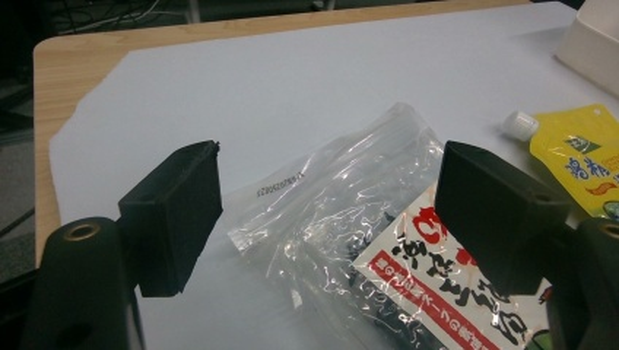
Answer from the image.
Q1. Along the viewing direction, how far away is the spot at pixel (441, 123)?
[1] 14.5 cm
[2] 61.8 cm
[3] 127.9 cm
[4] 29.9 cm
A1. [4] 29.9 cm

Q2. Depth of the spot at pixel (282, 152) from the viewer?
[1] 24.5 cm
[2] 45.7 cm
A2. [1] 24.5 cm

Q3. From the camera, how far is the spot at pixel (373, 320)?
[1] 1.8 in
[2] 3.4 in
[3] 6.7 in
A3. [3] 6.7 in

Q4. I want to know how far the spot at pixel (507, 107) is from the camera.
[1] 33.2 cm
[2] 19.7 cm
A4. [1] 33.2 cm

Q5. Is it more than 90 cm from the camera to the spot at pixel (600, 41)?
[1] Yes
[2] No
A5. [2] No

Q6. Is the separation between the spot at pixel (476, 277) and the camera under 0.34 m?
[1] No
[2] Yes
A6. [2] Yes

